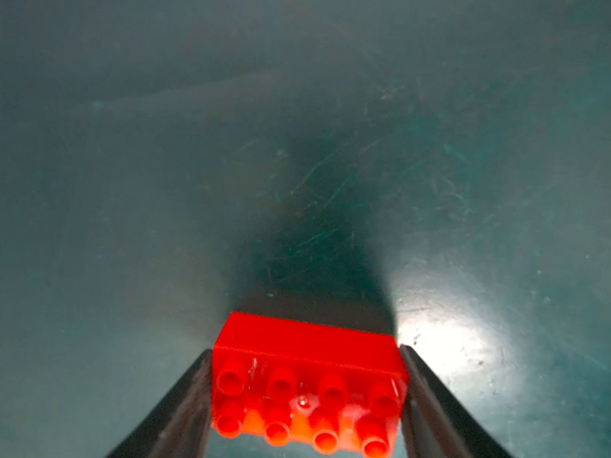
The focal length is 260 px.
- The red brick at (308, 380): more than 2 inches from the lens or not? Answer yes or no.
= Yes.
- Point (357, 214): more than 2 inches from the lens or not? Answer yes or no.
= Yes.
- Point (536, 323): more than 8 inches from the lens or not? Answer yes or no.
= No.
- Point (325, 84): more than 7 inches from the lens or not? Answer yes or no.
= No.
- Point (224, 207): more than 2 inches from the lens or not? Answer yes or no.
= Yes.
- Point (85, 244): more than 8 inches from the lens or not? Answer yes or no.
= No.
